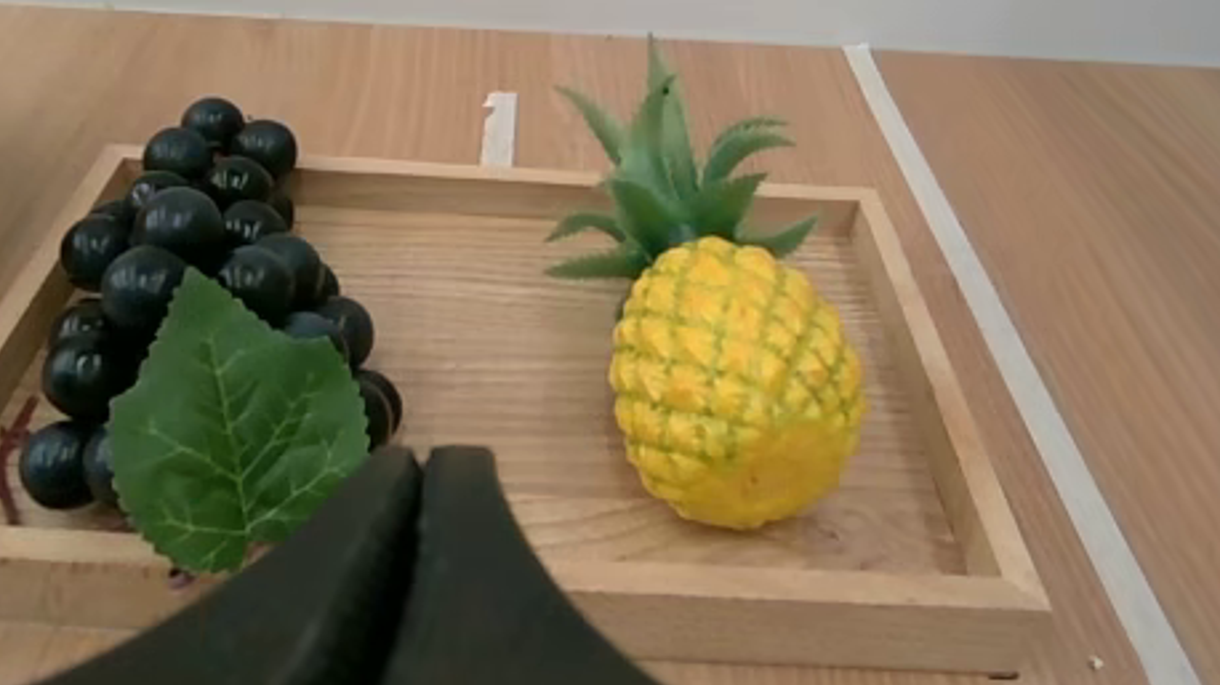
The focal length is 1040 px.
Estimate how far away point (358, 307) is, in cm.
27.0
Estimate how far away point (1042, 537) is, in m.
0.267
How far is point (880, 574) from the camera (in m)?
0.227
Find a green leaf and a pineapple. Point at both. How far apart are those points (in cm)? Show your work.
Green leaf: pixel (235, 425), depth ≈ 21.8 cm
Pineapple: pixel (733, 363), depth ≈ 22.2 cm
Offset in the image plane ≈ 10.7 cm
Depth offset = 22.2 - 21.8 = 0.4 cm
Straight-line distance = √(offset in the image plane² + depth offset²) = √(10.7² + 0.4²) = 10.7 cm
